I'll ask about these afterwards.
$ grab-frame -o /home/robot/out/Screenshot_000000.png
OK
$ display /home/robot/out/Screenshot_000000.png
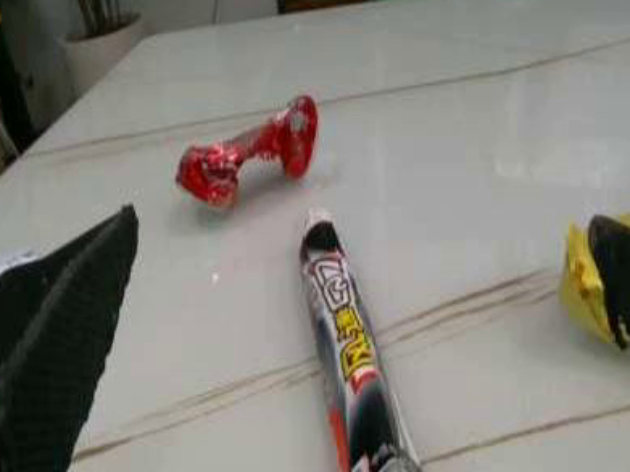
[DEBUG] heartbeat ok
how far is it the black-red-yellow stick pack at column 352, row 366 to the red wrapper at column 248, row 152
21.5 cm
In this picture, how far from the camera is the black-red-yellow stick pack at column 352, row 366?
27.2 cm
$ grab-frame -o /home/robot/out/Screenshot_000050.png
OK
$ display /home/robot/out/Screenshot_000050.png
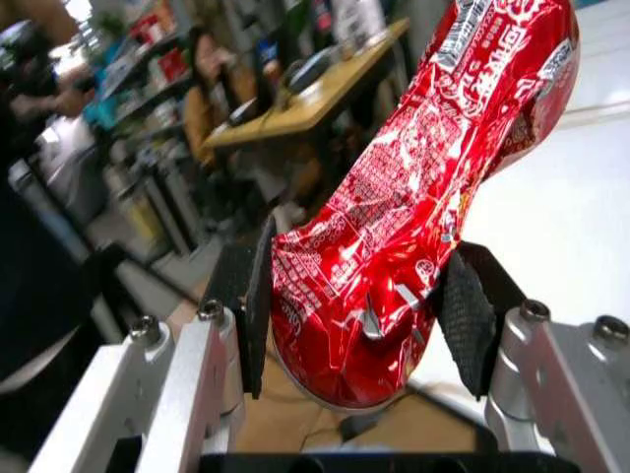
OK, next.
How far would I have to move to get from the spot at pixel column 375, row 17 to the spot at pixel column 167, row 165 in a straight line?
183.3 cm
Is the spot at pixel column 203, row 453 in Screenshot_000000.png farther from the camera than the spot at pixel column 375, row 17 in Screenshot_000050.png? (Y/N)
N
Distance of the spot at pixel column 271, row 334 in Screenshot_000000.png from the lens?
33.9 cm
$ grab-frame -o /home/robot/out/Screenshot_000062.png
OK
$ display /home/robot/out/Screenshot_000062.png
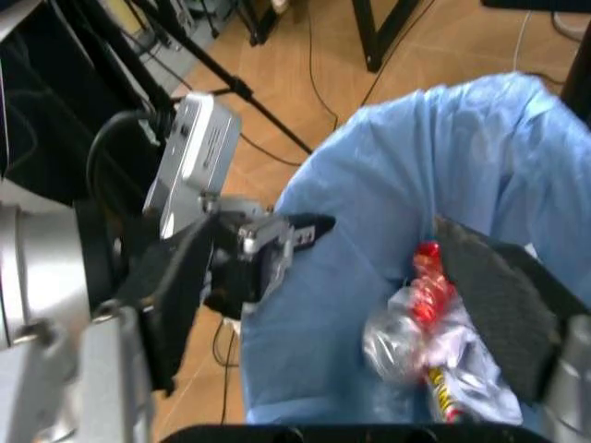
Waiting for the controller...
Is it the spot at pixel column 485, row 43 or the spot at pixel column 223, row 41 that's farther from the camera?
the spot at pixel column 223, row 41
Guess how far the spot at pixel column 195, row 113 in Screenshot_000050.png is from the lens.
191.9 cm
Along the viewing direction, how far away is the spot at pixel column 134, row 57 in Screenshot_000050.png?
254.1 cm
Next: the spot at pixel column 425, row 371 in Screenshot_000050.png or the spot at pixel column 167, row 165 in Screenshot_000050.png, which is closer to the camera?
the spot at pixel column 425, row 371 in Screenshot_000050.png
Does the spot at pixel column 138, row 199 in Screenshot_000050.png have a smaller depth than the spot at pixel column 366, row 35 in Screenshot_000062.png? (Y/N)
N
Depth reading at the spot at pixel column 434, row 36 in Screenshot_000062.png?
128.1 cm
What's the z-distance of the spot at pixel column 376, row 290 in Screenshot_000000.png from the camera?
35.3 cm
